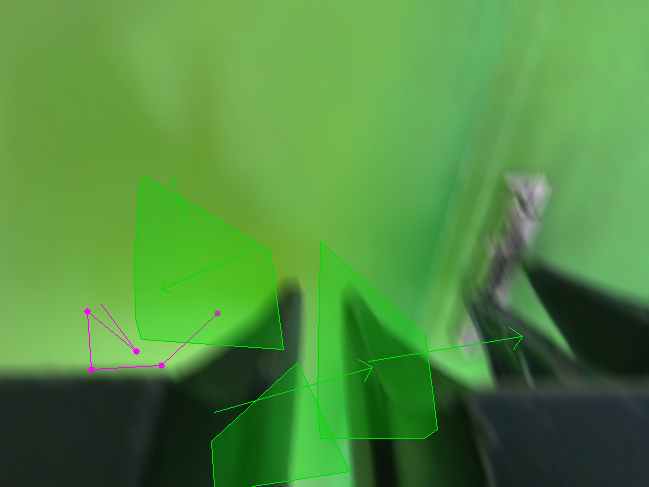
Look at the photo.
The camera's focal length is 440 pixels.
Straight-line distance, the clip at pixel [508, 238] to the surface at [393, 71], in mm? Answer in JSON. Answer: {"answer_mm": 115}
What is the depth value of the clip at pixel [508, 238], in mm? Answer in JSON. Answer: {"answer_mm": 230}
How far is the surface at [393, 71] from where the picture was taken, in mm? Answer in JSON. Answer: {"answer_mm": 163}
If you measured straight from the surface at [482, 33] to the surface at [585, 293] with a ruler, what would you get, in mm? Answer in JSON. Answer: {"answer_mm": 140}
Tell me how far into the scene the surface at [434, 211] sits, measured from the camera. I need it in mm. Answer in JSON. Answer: {"answer_mm": 204}
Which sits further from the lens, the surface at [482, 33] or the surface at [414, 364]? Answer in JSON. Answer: {"answer": "surface at [482, 33]"}
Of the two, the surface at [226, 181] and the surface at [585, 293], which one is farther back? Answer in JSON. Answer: {"answer": "surface at [585, 293]"}
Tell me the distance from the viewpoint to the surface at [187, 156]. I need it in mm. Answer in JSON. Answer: {"answer_mm": 149}
